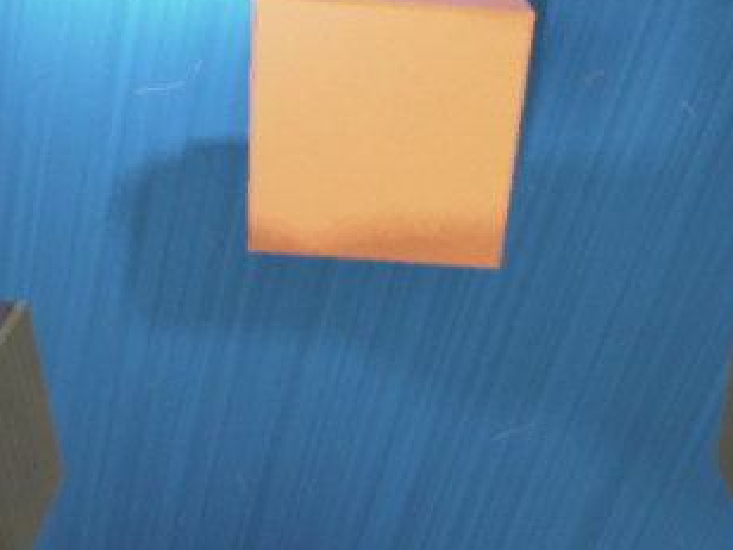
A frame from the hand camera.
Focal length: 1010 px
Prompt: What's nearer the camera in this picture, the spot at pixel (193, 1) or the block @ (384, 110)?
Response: Of the spot at pixel (193, 1) and the block @ (384, 110), the camera is closer to the block @ (384, 110).

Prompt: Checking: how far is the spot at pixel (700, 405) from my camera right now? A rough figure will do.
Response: The camera is separated from the spot at pixel (700, 405) by 17 centimeters.

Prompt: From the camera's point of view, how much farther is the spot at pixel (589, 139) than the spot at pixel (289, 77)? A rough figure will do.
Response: The distance from the camera to the spot at pixel (589, 139) exceeds that to the spot at pixel (289, 77) by 3 centimeters.

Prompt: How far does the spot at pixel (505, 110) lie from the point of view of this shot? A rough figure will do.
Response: From the viewpoint of this photo, the spot at pixel (505, 110) is 12 centimeters away.

